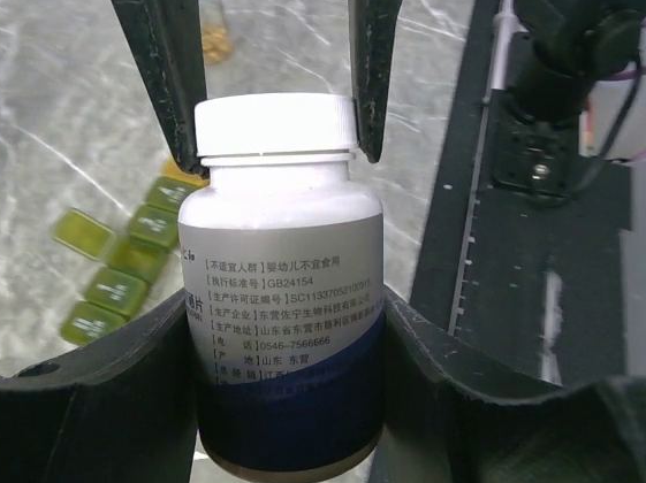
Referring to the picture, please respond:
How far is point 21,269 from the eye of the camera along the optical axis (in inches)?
14.17

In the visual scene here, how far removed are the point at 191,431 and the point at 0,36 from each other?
58.8 cm

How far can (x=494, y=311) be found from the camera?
0.33 meters

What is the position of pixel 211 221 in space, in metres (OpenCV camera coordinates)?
(-0.023, -0.004, 0.091)

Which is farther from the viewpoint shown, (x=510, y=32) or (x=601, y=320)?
(x=510, y=32)

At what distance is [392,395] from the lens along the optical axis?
0.362 ft

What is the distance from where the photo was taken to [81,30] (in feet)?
1.66

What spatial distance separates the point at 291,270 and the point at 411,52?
44.3 centimetres

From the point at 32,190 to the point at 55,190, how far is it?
0.072 feet

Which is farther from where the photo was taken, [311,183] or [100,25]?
[100,25]

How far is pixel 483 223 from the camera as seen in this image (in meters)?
0.37

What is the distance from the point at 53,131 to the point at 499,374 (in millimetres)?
478

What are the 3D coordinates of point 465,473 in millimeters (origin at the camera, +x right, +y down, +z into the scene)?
(20, 32, 63)

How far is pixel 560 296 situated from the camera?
333 mm

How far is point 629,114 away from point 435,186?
7.78 inches

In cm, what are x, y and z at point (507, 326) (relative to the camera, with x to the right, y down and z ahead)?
(13.2, 6.1, 32.5)

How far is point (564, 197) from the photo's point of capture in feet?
1.21

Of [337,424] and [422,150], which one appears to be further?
[422,150]

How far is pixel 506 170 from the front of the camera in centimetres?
38.2

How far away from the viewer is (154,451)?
9.1 cm

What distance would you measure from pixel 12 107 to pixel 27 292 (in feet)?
0.72

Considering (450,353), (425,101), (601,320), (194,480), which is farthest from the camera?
(425,101)

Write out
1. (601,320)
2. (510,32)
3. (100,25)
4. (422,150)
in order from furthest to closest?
(100,25)
(510,32)
(422,150)
(601,320)
